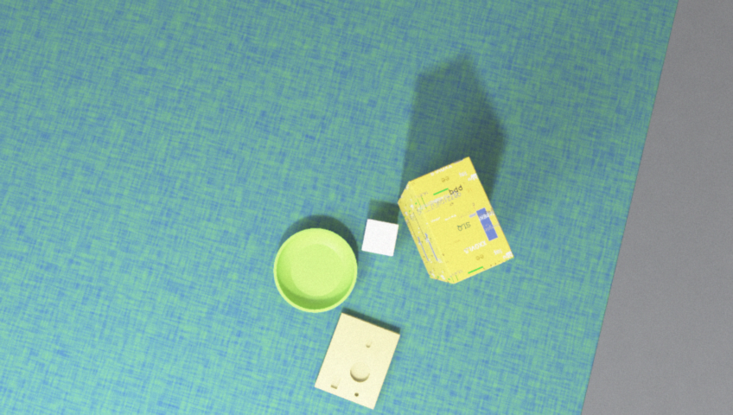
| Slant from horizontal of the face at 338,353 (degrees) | 0° |
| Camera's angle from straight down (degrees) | 6° |
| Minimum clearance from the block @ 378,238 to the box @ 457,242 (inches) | 0.5 inches |
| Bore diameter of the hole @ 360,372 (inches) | 0.9 inches |
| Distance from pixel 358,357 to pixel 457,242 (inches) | 8.8 inches |
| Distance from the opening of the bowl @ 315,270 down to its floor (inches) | 0.7 inches |
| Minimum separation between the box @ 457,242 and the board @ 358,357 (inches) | 2.9 inches |
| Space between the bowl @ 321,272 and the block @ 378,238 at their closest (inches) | 0.4 inches |
